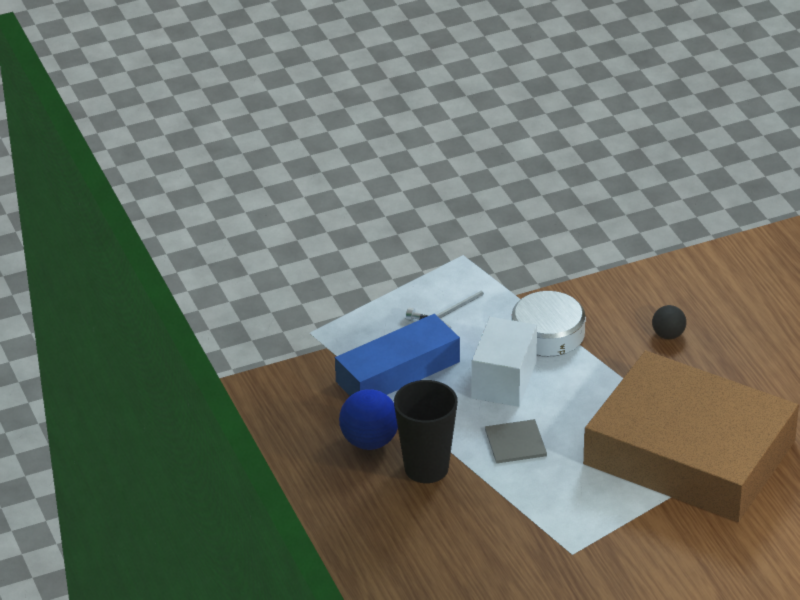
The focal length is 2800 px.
Prompt: please estimate depth for the block seen at <399, 357>
Use metres. Leave out the unit.
Response: 3.18

Prompt: the depth at the spot at pixel <413, 275> in metres? Leave out the unit.
Response: 4.35

Prompt: What's the depth of the hex key seen at <459, 305> in this frame in metres? Leave out the unit.
Response: 3.30

Prompt: The block seen at <399, 357> and the can seen at <552, 321>: distance in metres? Leave out the unit.
Response: 0.19

Prompt: 1.4 m — is the can seen at <552, 321> closer than that to the camera? Yes or no?
Response: no

